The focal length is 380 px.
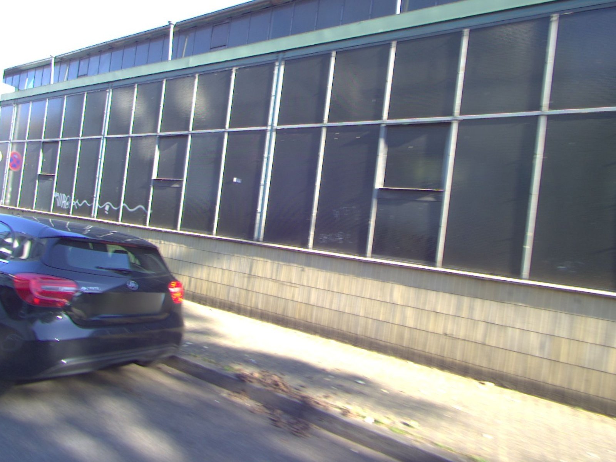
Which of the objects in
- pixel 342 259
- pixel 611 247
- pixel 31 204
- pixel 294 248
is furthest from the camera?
pixel 31 204

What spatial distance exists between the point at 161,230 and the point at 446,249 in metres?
5.47

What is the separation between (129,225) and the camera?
26.6 feet

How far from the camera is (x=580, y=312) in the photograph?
4.18 metres

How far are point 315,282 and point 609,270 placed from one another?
352cm

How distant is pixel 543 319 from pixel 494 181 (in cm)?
165

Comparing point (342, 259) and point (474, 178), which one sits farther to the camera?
point (342, 259)

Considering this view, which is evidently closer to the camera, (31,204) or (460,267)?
(460,267)

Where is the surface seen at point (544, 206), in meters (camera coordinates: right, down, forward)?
(2.73, -0.26, 4.48)

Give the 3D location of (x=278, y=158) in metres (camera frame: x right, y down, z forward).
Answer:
(-0.51, -1.19, 6.45)

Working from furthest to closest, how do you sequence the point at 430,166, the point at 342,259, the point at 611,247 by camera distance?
the point at 342,259, the point at 430,166, the point at 611,247

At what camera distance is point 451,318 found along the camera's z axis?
4791 millimetres

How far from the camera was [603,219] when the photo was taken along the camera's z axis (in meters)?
4.16

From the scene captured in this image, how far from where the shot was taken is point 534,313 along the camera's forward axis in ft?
14.3

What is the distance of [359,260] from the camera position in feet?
17.7

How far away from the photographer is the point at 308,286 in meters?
5.85

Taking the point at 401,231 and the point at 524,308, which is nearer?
the point at 524,308

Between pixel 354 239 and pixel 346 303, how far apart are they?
3.03 feet

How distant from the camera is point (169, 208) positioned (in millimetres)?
7685

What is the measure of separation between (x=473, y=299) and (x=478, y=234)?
30.8 inches

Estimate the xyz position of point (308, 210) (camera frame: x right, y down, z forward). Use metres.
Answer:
(0.01, -0.31, 6.06)

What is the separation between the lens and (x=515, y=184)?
4.69 meters

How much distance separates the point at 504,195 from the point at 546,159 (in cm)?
57
